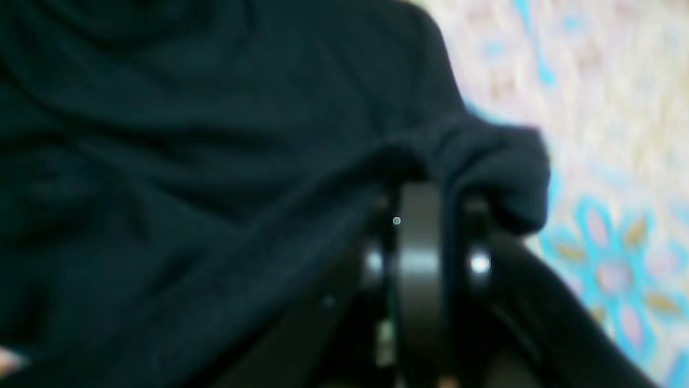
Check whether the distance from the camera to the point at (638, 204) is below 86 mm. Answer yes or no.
no

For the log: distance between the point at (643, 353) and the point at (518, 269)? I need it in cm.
I get 14.6 cm.

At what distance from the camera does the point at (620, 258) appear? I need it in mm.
Its depth is about 202 mm.

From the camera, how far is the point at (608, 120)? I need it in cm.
About 22.8 cm.

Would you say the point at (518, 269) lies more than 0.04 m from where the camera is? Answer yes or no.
yes

